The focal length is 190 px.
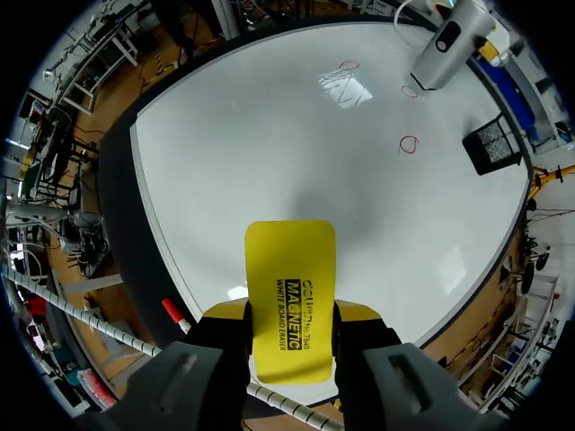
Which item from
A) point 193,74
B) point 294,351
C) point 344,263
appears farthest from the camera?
point 193,74

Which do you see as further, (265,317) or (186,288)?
(186,288)

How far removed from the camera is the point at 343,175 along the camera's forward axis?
20.9cm

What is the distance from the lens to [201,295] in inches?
8.04

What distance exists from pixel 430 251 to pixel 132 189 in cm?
44.8

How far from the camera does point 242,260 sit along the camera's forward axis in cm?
20.6

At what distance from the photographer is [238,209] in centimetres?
21.0

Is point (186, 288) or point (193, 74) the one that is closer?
point (186, 288)

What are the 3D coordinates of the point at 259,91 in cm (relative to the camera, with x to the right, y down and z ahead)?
(-4.7, -18.3, 22.1)

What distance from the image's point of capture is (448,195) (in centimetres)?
20.4

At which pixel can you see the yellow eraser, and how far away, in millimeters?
(289, 297), 92 millimeters

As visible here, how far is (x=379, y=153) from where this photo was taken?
0.210 meters

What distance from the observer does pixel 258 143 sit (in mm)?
215

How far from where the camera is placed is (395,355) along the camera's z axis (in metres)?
0.046

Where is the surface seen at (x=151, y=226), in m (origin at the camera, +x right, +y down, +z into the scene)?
(-0.198, 0.010, 0.213)

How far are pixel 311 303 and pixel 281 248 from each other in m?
0.033

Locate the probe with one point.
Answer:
(446, 49)

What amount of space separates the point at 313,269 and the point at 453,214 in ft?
0.822

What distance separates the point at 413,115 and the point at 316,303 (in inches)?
11.56
